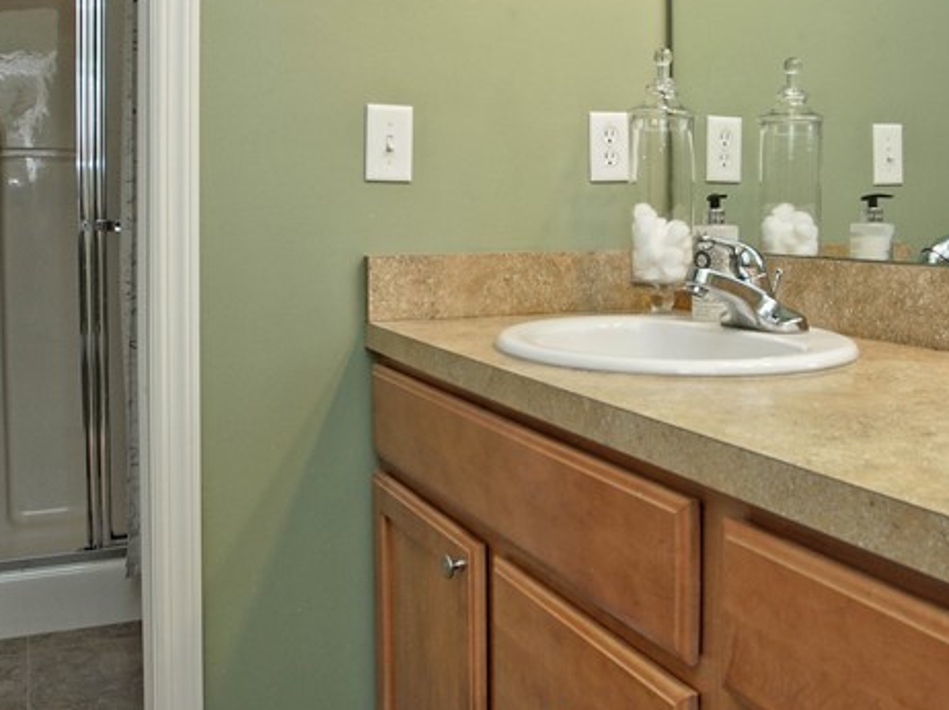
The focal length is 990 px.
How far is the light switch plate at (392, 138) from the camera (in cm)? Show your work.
Edges: (390, 103), (389, 184)
Actual size ≈ 12.2 cm
Size in the image = √((390 − 389)² + (184 − 103)²) = 81 px
Depth = focal length × actual size ÷ size in the image = 990 × 12.2 ÷ 81 = 149.1 cm
